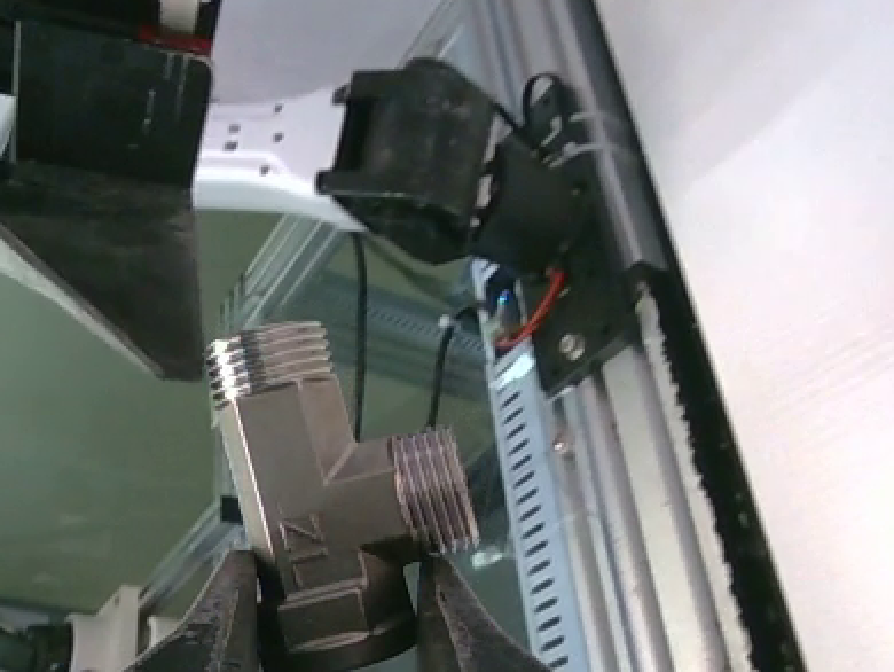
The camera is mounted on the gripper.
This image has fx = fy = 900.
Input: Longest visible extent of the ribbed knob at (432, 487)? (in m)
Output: 0.018 m
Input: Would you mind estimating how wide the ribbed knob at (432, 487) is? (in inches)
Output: 0.4 in
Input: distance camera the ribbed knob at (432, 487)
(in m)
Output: 0.135 m
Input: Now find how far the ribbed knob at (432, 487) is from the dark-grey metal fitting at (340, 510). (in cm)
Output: 1.4 cm
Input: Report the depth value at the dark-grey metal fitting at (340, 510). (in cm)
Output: 13.5 cm
